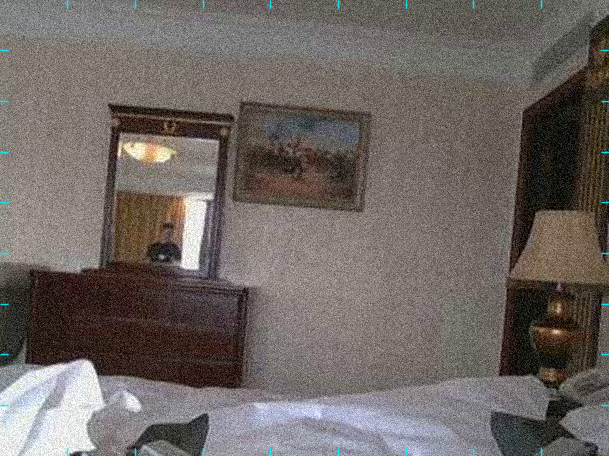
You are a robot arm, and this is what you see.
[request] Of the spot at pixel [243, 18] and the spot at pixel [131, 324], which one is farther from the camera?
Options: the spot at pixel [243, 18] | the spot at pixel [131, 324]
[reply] the spot at pixel [243, 18]
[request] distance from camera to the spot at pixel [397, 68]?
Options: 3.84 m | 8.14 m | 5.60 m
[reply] 3.84 m
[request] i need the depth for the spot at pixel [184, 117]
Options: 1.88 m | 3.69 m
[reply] 3.69 m
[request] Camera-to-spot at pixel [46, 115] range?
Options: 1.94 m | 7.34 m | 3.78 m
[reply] 3.78 m
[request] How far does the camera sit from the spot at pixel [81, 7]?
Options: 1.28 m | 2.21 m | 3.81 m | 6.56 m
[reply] 3.81 m
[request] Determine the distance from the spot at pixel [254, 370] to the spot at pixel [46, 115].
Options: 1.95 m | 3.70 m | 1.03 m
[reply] 1.95 m
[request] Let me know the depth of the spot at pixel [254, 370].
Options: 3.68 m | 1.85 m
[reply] 3.68 m
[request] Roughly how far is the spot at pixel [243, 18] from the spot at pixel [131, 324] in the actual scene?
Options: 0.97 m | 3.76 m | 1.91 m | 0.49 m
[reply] 1.91 m
